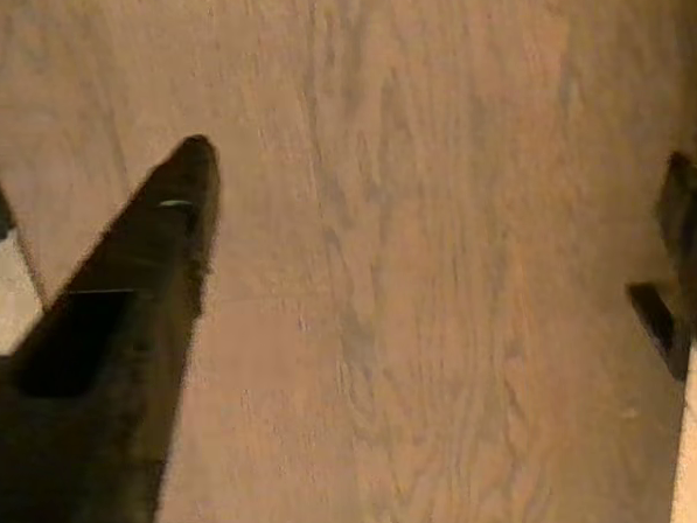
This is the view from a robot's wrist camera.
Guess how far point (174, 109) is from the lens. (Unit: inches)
Roughly 19.3 inches.

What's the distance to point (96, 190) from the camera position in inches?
Its depth is about 20.4 inches.

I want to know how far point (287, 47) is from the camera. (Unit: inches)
18.7 inches, roughly.

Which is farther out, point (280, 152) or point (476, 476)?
That's point (476, 476).

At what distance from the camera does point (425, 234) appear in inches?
Estimated at 21.3 inches.

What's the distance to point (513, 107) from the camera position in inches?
About 19.5 inches.

